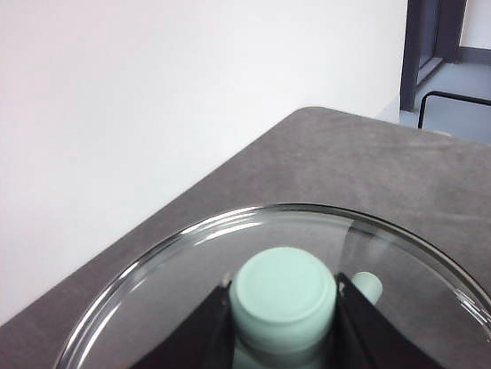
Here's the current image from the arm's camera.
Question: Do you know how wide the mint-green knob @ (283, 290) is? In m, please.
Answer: 0.029 m

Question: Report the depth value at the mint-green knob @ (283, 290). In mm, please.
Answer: 109 mm

